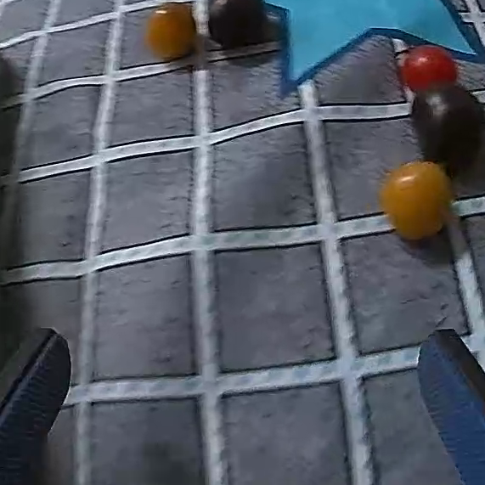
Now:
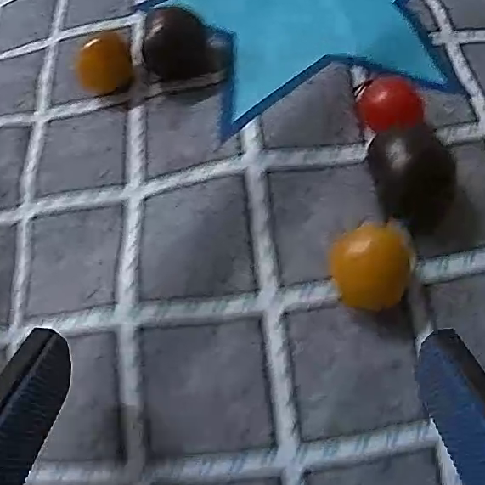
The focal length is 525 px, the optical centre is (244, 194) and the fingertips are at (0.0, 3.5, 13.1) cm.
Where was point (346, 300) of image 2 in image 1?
[395, 229]
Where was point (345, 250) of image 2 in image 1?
[394, 182]
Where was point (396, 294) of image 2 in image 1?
[437, 225]
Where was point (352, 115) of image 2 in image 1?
[394, 79]
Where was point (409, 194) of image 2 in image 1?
[446, 145]
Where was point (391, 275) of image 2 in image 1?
[434, 204]
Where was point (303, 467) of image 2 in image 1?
[360, 375]
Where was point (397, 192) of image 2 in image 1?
[435, 141]
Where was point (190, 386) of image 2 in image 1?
[258, 305]
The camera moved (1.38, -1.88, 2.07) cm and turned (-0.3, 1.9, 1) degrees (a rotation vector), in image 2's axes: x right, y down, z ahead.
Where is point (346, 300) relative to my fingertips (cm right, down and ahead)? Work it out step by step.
Same point in image 1: (395, 229)
Lens distortion: small
Without the rotation = (395, 229) rotated by (0.3, -1.9, -1) degrees = (377, 223)
Shift in y = 223 − 300 = -77 px
Pixels from centre = 223 − 194 = 29 px
Depth = (focal length × move down − pixels from centre × move ahead) / shift = (525 × (-1.88) − 29 × 2.07) / (-77) = (-987 − 60.03) / (-77) = -1047.03 / (-77) = 13.6 cm
Right of the camera = (x − centre x) × depth / focal length = (346 − 244) × 13.6 / 525 = 2.6 cm
Down from the camera = (y − centre y) × depth / focal length = (300 − 194) × 13.6 / 525 = 2.7 cm
From the fingertips = (right, down, depth) − fingertips = (2.6, 2.7, 13.6) − (0.0, 3.5, 13.1) = (2.6, -0.8, 0.5) cm
Would the fingertips close on that exact spot? maybe
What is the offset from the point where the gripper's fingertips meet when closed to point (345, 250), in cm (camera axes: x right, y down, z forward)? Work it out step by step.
Same point in image 1: (394, 182)
Lens distortion: small
Without the rotation = (394, 182) rotated by (0.3, -1.9, -1) degrees = (375, 177)
Shift in y = 177 − 250 = -73 px
Pixels from centre = 177 − 194 = -17 px
Depth = (focal length × move down − pixels from centre × move ahead) / shift = (525 × (-1.88) − (-17) × 2.07) / (-73) = (-987 − (-35.19)) / (-73) = -951.81 / (-73) = 13.0 cm
Right of the camera = (x − centre x) × depth / focal length = (345 − 244) × 13.0 / 525 = 2.5 cm
Down from the camera = (y − centre y) × depth / focal length = (250 − 194) × 13.0 / 525 = 1.4 cm
From the fingertips = (right, down, depth) − fingertips = (2.5, 1.4, 13.0) − (0.0, 3.5, 13.1) = (2.5, -2.1, -0.1) cm
Would the fingertips close on that exact spot? no
